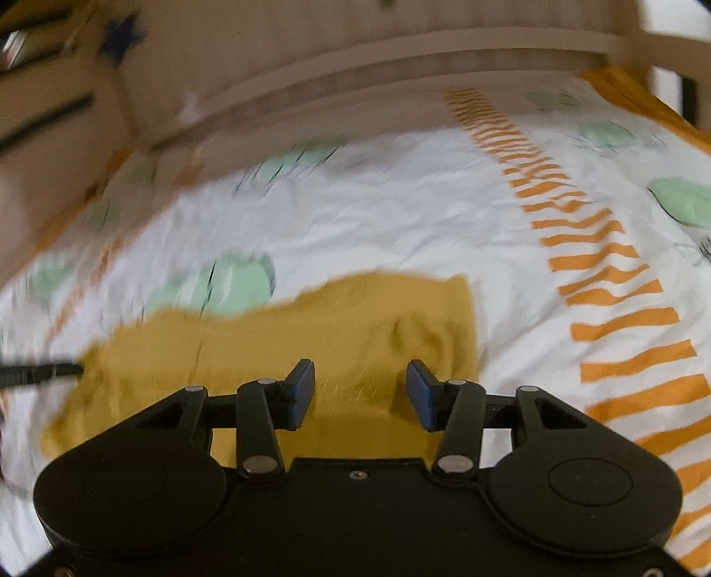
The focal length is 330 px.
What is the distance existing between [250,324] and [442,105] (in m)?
0.66

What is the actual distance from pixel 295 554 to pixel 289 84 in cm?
104.0

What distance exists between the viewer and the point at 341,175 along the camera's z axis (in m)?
0.49

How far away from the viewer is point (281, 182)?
55.7 centimetres

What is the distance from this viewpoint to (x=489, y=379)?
17.7cm

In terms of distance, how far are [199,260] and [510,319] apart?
1.309 feet

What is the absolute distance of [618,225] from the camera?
22.9 centimetres

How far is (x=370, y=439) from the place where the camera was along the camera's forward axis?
16.6 centimetres

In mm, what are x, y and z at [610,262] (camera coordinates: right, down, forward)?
(197, -22, 206)

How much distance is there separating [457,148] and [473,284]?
30.6cm

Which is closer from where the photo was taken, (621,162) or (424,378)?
(424,378)

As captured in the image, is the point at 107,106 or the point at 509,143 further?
the point at 107,106

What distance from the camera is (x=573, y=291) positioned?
20.5 centimetres

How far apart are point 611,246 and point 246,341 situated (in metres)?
0.31

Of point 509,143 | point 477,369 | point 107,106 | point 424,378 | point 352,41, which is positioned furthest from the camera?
point 107,106

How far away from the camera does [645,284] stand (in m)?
0.18

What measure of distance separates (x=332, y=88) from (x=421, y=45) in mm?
292

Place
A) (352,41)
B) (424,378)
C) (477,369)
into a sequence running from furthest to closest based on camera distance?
(352,41)
(477,369)
(424,378)

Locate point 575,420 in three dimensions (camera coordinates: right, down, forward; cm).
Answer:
(5.5, 3.3, 6.7)

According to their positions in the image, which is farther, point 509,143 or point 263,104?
point 263,104

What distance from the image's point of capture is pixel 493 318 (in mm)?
212

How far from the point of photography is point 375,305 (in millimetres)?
245

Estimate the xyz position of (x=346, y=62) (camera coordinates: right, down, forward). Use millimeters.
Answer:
(-36, -633, 758)
